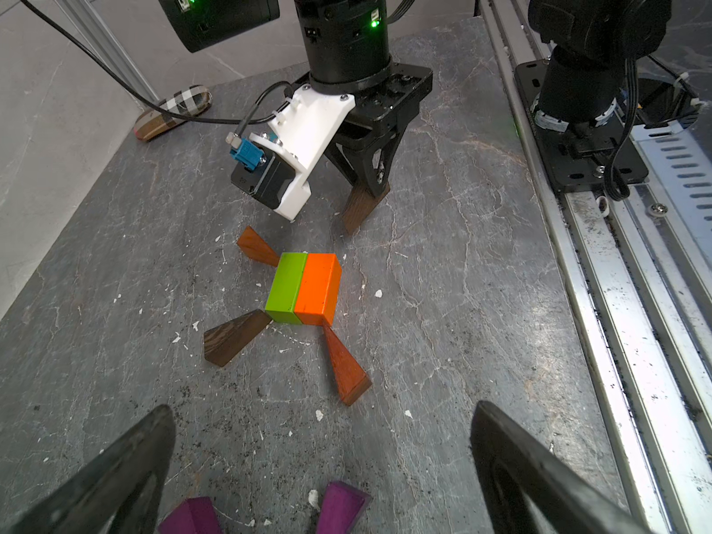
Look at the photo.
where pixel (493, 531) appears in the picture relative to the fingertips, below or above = below
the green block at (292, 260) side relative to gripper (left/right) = left
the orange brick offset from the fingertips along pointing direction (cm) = 18.0
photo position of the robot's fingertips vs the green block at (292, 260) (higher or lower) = lower
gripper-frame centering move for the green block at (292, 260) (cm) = 3.0 to the left and 5.2 down
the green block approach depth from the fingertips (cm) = 20.2
